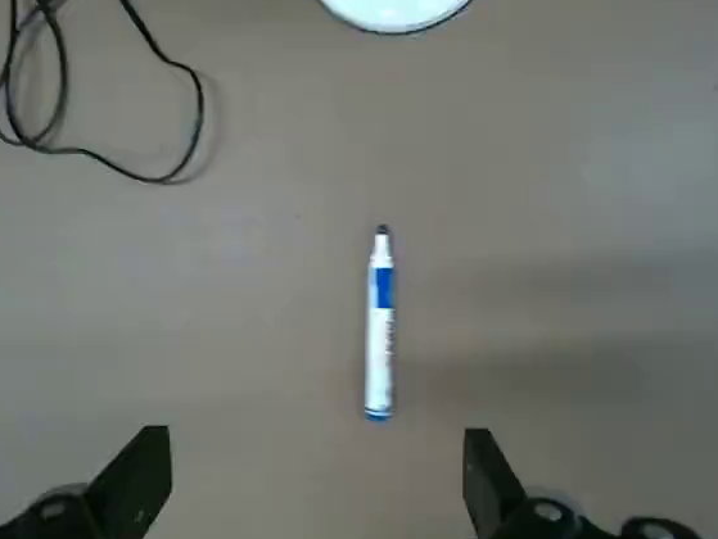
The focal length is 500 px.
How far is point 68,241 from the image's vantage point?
372mm

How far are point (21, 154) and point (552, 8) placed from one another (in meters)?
0.402

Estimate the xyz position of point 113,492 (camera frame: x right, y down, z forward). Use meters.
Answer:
(-0.053, 0.048, 0.106)

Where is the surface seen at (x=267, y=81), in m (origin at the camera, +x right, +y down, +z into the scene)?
(-0.066, -0.136, 0.358)

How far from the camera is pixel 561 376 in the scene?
349mm

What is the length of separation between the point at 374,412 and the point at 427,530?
0.315ft

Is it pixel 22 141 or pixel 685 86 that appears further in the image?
pixel 22 141

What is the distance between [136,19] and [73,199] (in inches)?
5.56

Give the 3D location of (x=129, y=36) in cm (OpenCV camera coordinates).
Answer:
(-17.1, -17.3, 36.4)

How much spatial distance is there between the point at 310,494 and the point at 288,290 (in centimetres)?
15.2

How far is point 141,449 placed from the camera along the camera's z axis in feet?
0.396

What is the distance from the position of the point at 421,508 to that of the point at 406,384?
92 millimetres

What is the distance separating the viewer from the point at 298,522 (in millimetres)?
365

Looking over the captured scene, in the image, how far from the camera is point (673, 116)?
338 millimetres

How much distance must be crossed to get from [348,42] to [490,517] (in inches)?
12.86

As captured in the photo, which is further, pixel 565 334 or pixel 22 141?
pixel 22 141

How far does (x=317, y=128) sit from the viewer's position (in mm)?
356

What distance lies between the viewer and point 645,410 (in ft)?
1.132

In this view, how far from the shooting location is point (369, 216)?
1.166 feet

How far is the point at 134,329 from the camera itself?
37.0cm
